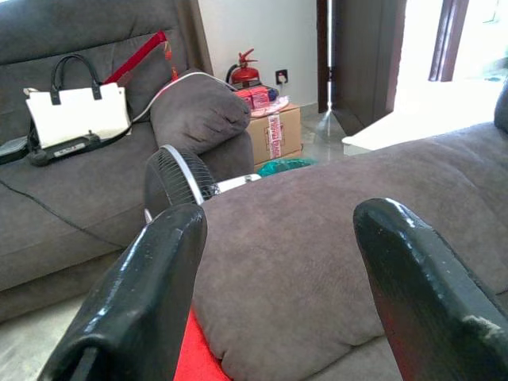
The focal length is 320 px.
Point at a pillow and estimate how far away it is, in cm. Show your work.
Position in the image: (198, 114)
Endpoints: (155, 136), (233, 94)
Apparent span = √((233 − 155)² + (136 − 94)²) = 89 px
Actual span ≈ 25.4 cm
Distance = focal length × actual span ÷ apparent span = 320 × 25.4 ÷ 89 = 91.3 cm
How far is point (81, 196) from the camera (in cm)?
86.5
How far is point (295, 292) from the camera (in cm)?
36.7
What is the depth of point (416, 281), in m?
0.07
